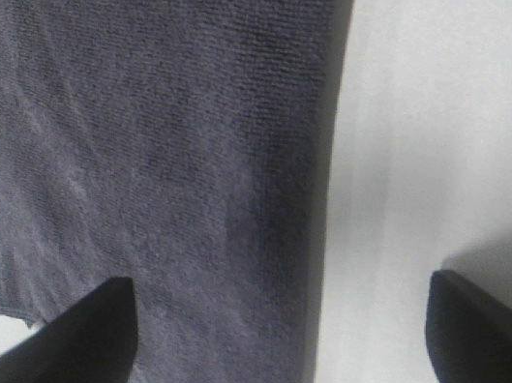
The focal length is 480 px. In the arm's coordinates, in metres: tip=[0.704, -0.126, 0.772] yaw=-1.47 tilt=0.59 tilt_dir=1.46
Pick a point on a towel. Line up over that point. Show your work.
Towel: pixel (155, 153)
Where the gripper would land: (311, 284)
Gap right in the image ~ -0.055 m
Gap up in the image ~ 0.032 m
Image right, in the arm's axes = (cos(yaw), sin(yaw)) = (cos(-1.47), sin(-1.47)) = (0.101, -0.995)
Image up, in the arm's axes = (-sin(yaw), cos(yaw)) = (0.995, 0.101)
Move = gap right * image right + gap up * image up = -0.055 * (0.101, -0.995) + 0.032 * (0.995, 0.101) = (0.026, 0.058) m
Goal = tip + move = (0.704, -0.126) + (0.026, 0.058) = (0.730, -0.068) m
Length of the move = sqrt(0.026**2 + 0.058**2) = 0.064 m
Lined up to begin with (within 0.02 m)? 0.064 >= 0.02, so no
